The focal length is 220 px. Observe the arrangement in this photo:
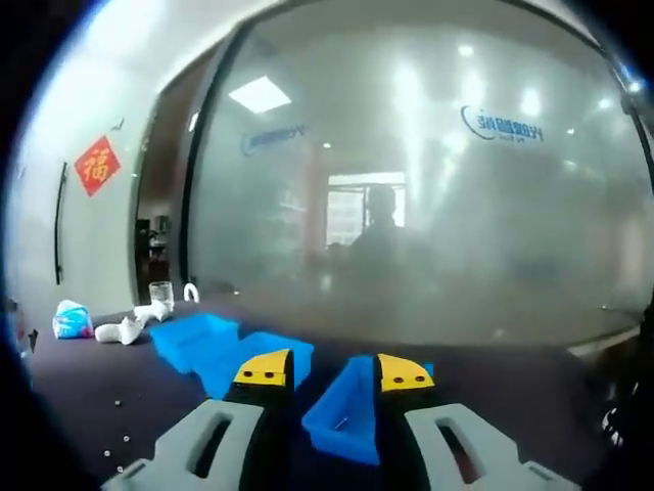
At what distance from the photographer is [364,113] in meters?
0.439

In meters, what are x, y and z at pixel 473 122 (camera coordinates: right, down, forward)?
(0.307, -0.295, 0.355)

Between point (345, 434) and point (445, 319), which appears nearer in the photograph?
point (345, 434)

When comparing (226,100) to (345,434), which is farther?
(226,100)

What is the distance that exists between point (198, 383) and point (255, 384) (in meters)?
0.292

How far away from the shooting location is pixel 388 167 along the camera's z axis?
17.16 inches

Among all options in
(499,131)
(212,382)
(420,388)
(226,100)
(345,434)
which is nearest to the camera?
(420,388)

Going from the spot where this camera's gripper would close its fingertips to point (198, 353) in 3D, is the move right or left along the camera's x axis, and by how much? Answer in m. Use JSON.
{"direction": "left", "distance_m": 0.252}

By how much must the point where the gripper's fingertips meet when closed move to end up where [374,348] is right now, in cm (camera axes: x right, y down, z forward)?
(6.6, 15.1, 29.9)

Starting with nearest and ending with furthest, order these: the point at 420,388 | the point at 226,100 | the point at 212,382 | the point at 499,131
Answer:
the point at 420,388 → the point at 212,382 → the point at 499,131 → the point at 226,100

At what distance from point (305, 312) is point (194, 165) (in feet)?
2.431

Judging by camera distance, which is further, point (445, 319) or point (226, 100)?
point (226, 100)

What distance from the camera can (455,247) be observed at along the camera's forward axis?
40.8 centimetres

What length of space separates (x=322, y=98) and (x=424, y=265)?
497 millimetres

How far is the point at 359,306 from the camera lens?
490 millimetres

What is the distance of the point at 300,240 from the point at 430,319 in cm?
35.9

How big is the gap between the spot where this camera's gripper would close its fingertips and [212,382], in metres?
0.225

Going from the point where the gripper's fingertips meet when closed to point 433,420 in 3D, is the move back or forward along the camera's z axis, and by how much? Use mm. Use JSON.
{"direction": "back", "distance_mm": 75}

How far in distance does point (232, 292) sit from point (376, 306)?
0.464 meters

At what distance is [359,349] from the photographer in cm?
42.2

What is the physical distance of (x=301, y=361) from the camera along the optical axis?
0.967ft

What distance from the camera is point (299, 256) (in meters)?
0.532

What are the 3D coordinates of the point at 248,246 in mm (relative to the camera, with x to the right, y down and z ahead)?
(-262, -17, 595)

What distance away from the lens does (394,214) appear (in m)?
0.443

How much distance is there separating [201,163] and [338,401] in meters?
0.898

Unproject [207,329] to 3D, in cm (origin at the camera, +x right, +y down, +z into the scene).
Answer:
(-29.6, 17.7, 40.3)

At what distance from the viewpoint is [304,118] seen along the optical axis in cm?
50.1
